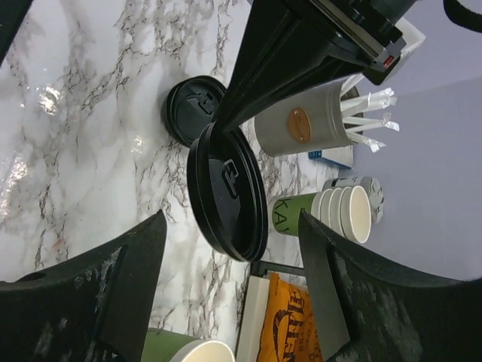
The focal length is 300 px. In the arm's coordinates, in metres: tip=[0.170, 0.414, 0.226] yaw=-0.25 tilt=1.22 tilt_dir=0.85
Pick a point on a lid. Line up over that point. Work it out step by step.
Lid: pixel (190, 105)
Spot straight below the gripper: (225, 221)
Offset right in the image ≈ 0.128 m (as if seen from straight overhead; perspective puts the point's pixel left of the landing spot)
Offset up in the image ≈ 0.144 m
Image right, in the arm's axes = (cos(yaw), sin(yaw)) = (cos(-0.25), sin(-0.25)) = (0.969, -0.247)
Image up, in the arm's axes = (-sin(yaw), cos(yaw)) = (0.247, 0.969)
Move = offset right × image right + offset up × image up = 0.128 × (0.969, -0.247) + 0.144 × (0.247, 0.969) = (0.160, 0.108) m
Target = tip + move = (0.170, 0.414) + (0.160, 0.108) = (0.330, 0.522) m
Length of the move = √(0.160² + 0.108²) = 0.193 m
Lined up to begin with (within 0.02 m)? 0.193 ≥ 0.02, so no
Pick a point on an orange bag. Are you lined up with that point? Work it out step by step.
Orange bag: pixel (288, 335)
Spot straight below the gripper: (225, 221)
Offset right in the image ≈ 0.297 m
Offset up in the image ≈ -0.176 m
Image right, in the arm's axes = (cos(yaw), sin(yaw)) = (cos(-0.25), sin(-0.25)) = (0.969, -0.247)
Image up, in the arm's axes = (-sin(yaw), cos(yaw)) = (0.247, 0.969)
Move = offset right × image right + offset up × image up = 0.297 × (0.969, -0.247) + (-0.176) × (0.247, 0.969) = (0.244, -0.244) m
Target = tip + move = (0.170, 0.414) + (0.244, -0.244) = (0.414, 0.170) m
Length of the move = √(0.244² + (-0.244)²) = 0.345 m
Lined up (within 0.02 m)? 0.345 ≥ 0.02, so no
